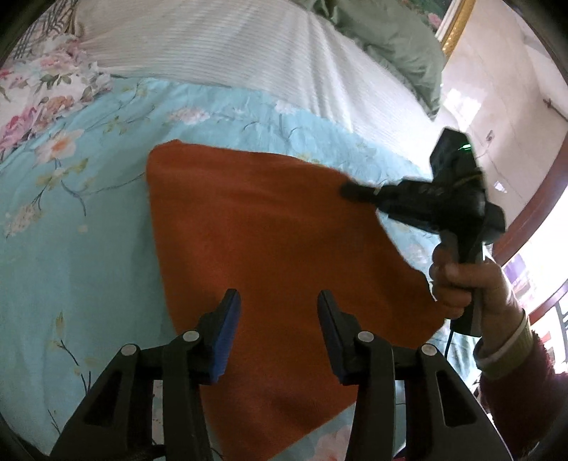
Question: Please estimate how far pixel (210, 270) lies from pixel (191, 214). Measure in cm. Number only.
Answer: 6.0

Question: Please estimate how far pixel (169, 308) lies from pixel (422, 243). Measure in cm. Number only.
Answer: 42.7

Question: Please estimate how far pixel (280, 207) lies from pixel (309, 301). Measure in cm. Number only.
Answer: 9.6

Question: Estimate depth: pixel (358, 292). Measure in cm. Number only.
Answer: 19.4

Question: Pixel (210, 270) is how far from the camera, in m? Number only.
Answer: 0.164

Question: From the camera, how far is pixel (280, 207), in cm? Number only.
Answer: 22.0

